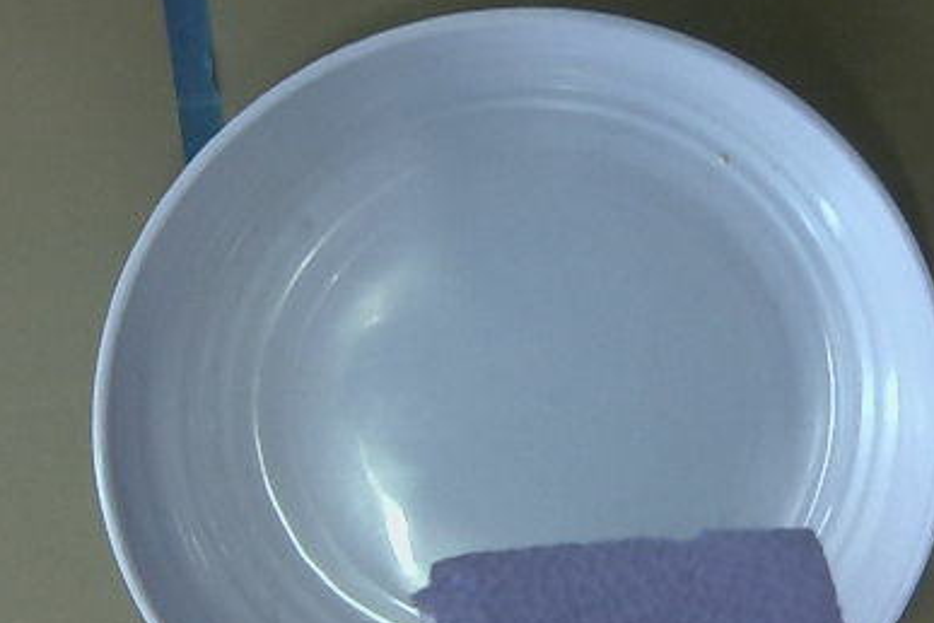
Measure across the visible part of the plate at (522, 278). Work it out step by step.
Actual span ~ 19.5 cm
Opposite edges: (99, 487), (924, 265)
Span in the image = sqrt((924 - 99)**2 + (487 - 265)**2) = 854 px
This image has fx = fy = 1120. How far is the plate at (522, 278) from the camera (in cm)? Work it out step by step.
Depth = focal length * actual span / span in the image = 1120 * 19.5 / 854 = 25.6 cm
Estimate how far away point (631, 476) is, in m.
0.29
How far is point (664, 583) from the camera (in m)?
0.16
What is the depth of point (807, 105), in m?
0.25
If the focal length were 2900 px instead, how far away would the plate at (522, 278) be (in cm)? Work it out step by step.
Depth = focal length * actual span / span in the image = 2900 * 19.5 / 854 = 66.2 cm
